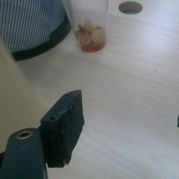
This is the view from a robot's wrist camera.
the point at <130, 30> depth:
28.4 centimeters.
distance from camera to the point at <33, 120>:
19.6 centimeters.
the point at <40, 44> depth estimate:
26.7 centimeters.
